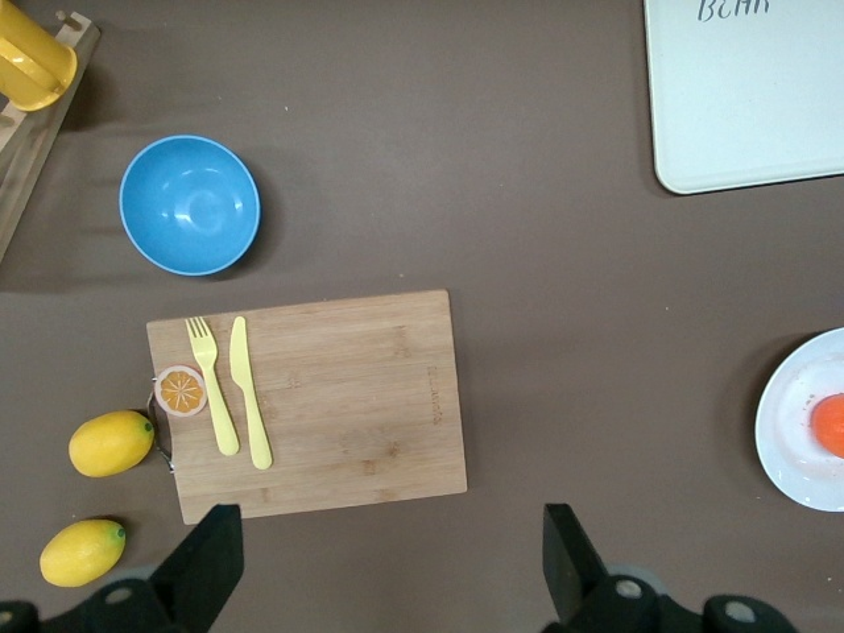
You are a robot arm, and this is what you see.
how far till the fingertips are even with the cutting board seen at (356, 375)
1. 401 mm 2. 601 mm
1.

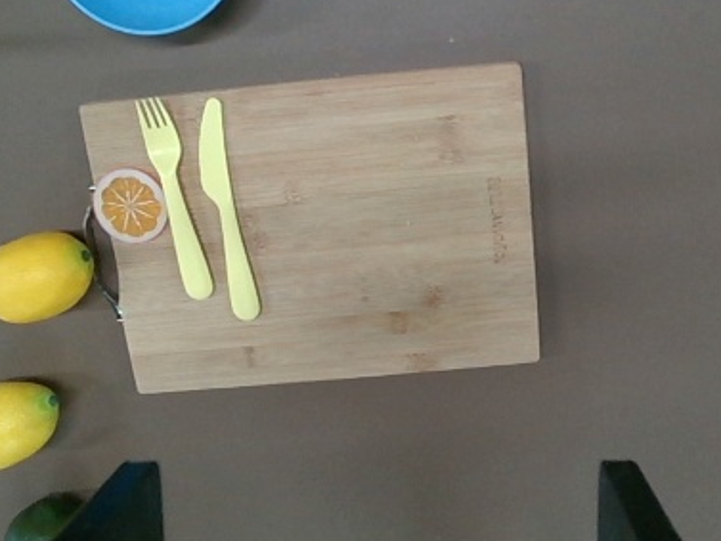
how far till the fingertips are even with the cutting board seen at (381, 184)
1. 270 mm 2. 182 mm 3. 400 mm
3.

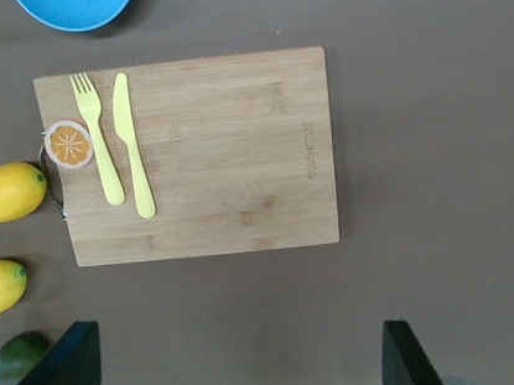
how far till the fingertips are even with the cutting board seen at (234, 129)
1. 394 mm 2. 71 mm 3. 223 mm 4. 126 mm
1.

